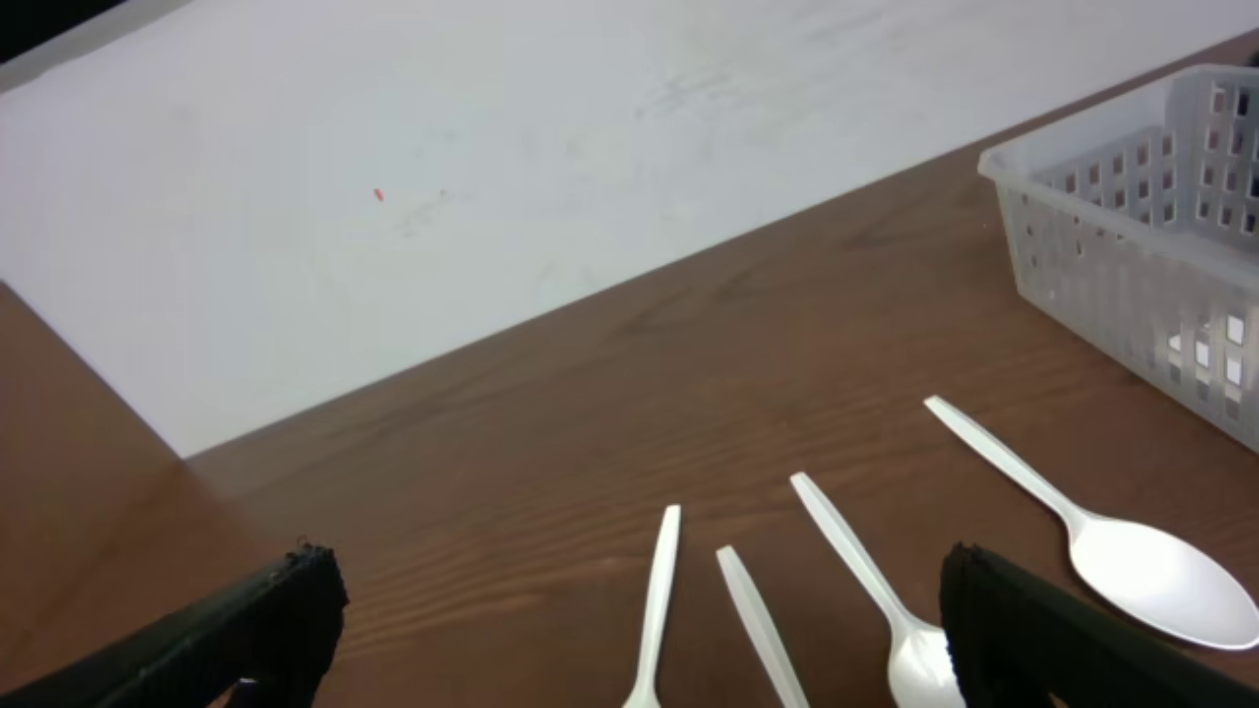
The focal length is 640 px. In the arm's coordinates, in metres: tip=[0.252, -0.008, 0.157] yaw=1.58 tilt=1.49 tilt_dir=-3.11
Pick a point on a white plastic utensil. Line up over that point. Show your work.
White plastic utensil: pixel (754, 612)
Going straight down, the gripper lands: below the picture
Error right in the picture ≈ -0.007 m
Error up in the picture ≈ 0.114 m
Picture right, in the arm's axes = (cos(yaw), sin(yaw)) = (cos(1.58), sin(1.58)) = (-0.009, 1.000)
Picture up, in the arm's axes = (-sin(yaw), cos(yaw)) = (-1.000, -0.009)
Move = error right * picture right + error up * picture up = -0.007 * (-0.009, 1.000) + 0.114 * (-1.000, -0.009) = (-0.114, -0.008) m
New position = tip + move = (0.252, -0.008) + (-0.114, -0.008) = (0.138, -0.016) m
Length of the move = sqrt((-0.114)^2 + (-0.008)^2) = 0.114 m
Lined up before moving (within 0.02 m)? 0.114 >= 0.02, so no
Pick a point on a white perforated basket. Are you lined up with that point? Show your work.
White perforated basket: pixel (1130, 179)
Going straight down, the gripper lands: below the picture
Error right in the picture ≈ 0.253 m
Error up in the picture ≈ 0.288 m
Picture right, in the arm's axes = (cos(yaw), sin(yaw)) = (cos(1.58), sin(1.58)) = (-0.009, 1.000)
Picture up, in the arm's axes = (-sin(yaw), cos(yaw)) = (-1.000, -0.009)
Move = error right * picture right + error up * picture up = 0.253 * (-0.009, 1.000) + 0.288 * (-1.000, -0.009) = (-0.290, 0.250) m
New position = tip + move = (0.252, -0.008) + (-0.290, 0.250) = (-0.038, 0.242) m
Length of the move = sqrt((-0.290)^2 + 0.250^2) = 0.383 m
Lined up (within 0.02 m)? 0.383 >= 0.02, so no
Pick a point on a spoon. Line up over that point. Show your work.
Spoon: pixel (1147, 571)
Going straight down, the gripper lands: below the picture
Error right in the picture ≈ 0.133 m
Error up in the picture ≈ 0.087 m
Picture right, in the arm's axes = (cos(yaw), sin(yaw)) = (cos(1.58), sin(1.58)) = (-0.009, 1.000)
Picture up, in the arm's axes = (-sin(yaw), cos(yaw)) = (-1.000, -0.009)
Move = error right * picture right + error up * picture up = 0.133 * (-0.009, 1.000) + 0.087 * (-1.000, -0.009) = (-0.088, 0.132) m
New position = tip + move = (0.252, -0.008) + (-0.088, 0.132) = (0.164, 0.124) m
Length of the move = sqrt((-0.088)^2 + 0.132^2) = 0.159 m
Lined up before moving (within 0.02 m)? 0.159 >= 0.02, so no
